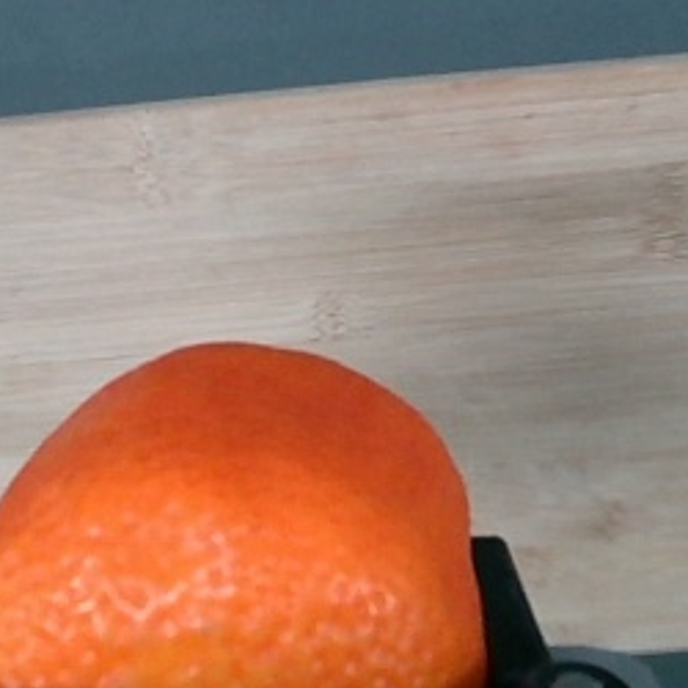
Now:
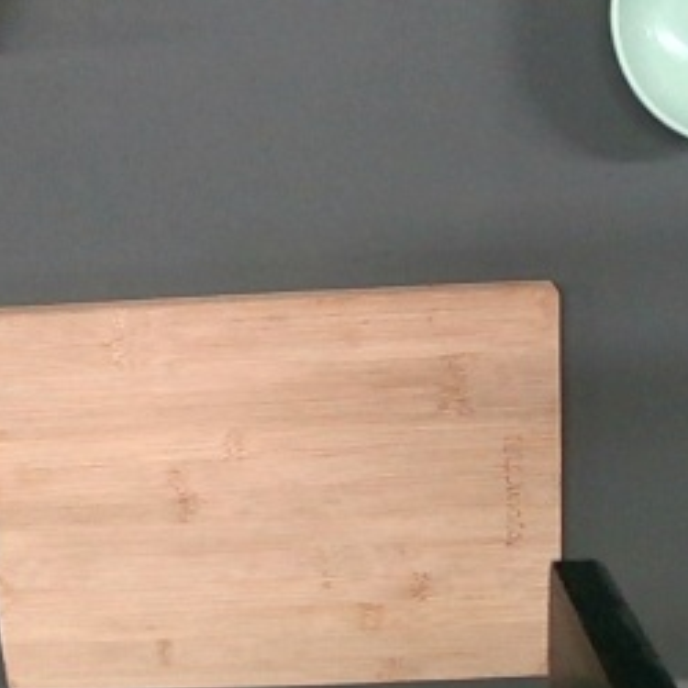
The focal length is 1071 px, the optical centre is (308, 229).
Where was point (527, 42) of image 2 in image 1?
out of view
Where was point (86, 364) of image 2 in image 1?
[97, 200]
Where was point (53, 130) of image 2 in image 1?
out of view
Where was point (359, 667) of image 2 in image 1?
hidden
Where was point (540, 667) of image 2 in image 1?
out of view
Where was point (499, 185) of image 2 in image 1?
out of view
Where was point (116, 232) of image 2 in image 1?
out of view
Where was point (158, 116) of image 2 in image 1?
out of view
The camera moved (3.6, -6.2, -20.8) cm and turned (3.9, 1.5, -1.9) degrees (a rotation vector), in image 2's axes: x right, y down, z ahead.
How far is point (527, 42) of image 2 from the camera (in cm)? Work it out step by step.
Same point in image 1: out of view, so can't triangulate
Depth by eye ≈ 55.6 cm
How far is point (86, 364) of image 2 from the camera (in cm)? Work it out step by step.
Same point in image 1: (97, 200)
Lens distortion: small
Corrected for the turn = (97, 200) rotated by (-3.9, -1.5, 1.9) degrees = (68, 265)
Shift in y = 265 - 364 = -99 px
Pixels from centre = 265 - 229 = 36 px
Depth = (focal length * move down - pixels from centre * move ahead) / shift = (1071 * (-6.2) - 36 * (-20.8)) / (-99) = (-6640.2 - (-748.8)) / (-99) = -5891.4 / (-99) = 59.5 cm
